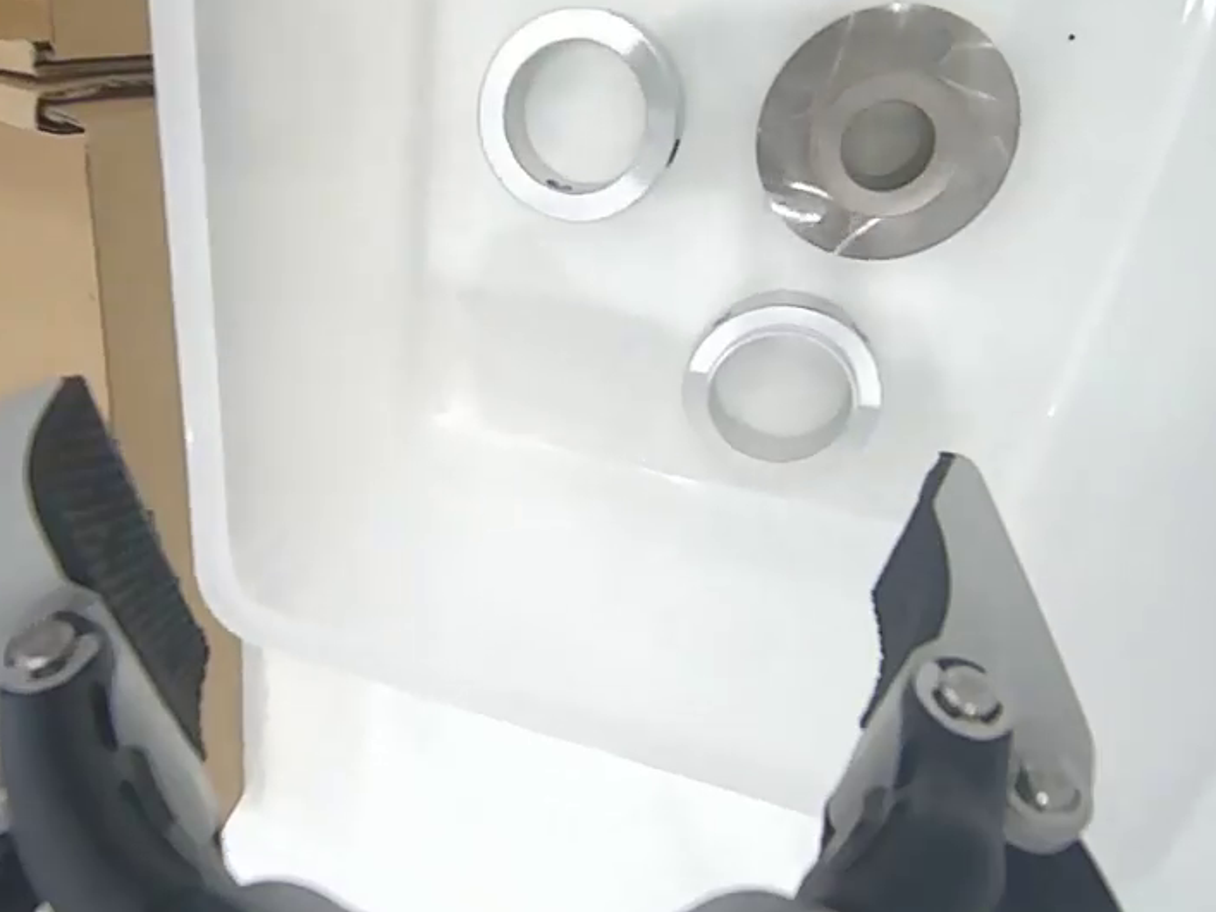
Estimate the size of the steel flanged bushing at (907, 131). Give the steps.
Physical size ≈ 5.5 cm
Edge pixels: (757, 131), (1017, 131)
Size in the image = 1017 − 757 = 260 px
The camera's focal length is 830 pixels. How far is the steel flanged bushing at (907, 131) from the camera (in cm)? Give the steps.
Distance from the camera = focal length × physical size ÷ size in the image = 830 × 5.5 ÷ 260 = 17.6 cm
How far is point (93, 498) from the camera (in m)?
0.10
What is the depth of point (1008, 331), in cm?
19.9
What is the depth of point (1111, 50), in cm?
17.0
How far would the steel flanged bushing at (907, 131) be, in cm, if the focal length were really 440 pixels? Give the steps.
Distance from the camera = focal length × physical size ÷ size in the image = 440 × 5.5 ÷ 260 = 9.3 cm
